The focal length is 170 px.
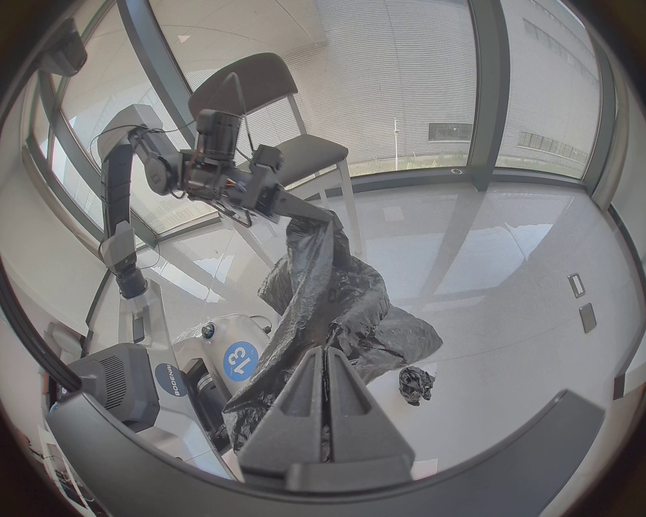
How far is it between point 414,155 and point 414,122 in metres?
0.189

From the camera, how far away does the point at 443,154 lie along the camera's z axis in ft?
2.575

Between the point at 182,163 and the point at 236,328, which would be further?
the point at 236,328

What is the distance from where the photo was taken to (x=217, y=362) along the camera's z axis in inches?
13.88

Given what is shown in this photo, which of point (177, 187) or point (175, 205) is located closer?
point (177, 187)

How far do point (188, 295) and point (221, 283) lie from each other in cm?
27.3

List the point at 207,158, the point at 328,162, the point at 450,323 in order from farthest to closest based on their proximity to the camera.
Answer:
the point at 450,323, the point at 328,162, the point at 207,158

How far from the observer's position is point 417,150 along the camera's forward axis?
805mm

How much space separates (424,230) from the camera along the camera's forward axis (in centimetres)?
71.4

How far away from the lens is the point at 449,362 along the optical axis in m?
0.413

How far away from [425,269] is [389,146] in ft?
2.270

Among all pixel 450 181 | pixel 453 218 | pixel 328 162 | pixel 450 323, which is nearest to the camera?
pixel 328 162

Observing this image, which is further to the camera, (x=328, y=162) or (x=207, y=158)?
(x=328, y=162)

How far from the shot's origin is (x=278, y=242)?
91.9 cm

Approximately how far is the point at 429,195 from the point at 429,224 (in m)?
0.232

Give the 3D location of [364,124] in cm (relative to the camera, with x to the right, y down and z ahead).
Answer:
(21.5, -69.6, 74.4)

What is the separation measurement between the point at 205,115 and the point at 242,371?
46.7cm

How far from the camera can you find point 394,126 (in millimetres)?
725

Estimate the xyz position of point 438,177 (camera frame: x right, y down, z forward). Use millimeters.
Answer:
(667, -468, 822)

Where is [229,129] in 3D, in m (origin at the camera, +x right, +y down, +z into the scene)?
(-0.119, -0.166, 0.174)

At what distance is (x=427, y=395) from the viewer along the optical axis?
297 millimetres

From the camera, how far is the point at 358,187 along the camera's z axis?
95.9 centimetres

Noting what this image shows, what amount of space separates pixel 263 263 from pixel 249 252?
0.154 m
